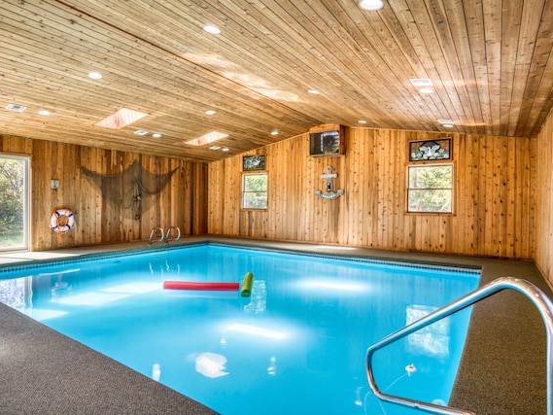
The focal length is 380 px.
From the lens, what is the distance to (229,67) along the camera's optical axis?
16.0 feet

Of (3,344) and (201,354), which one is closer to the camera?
(3,344)

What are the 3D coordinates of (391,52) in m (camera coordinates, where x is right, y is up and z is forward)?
(1.09, 1.47, 3.61)

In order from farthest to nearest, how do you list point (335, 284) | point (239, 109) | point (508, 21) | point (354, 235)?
point (354, 235)
point (239, 109)
point (335, 284)
point (508, 21)

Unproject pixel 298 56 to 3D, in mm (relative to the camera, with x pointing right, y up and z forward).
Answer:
(245, 1649, 4161)

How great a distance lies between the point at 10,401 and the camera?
2.00 metres

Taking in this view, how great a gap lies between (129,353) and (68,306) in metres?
1.81

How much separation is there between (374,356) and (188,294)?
290 centimetres

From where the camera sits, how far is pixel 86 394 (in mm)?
2081

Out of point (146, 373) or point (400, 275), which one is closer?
point (146, 373)

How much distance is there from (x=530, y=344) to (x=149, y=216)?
28.7 ft

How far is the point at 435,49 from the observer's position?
3.34m

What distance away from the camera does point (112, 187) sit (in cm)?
895

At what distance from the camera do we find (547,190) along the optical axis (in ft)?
17.4

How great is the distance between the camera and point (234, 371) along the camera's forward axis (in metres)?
3.02

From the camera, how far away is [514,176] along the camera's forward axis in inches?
276

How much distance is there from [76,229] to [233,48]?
6.09 m

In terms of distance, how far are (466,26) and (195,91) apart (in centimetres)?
416

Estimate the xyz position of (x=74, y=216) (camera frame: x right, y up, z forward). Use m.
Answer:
(-4.35, -0.19, 8.24)

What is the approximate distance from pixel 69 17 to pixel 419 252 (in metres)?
7.09

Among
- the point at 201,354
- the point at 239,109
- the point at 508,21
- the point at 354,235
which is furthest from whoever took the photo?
the point at 354,235

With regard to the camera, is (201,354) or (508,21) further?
(201,354)

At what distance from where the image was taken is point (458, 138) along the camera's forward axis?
7.51 m
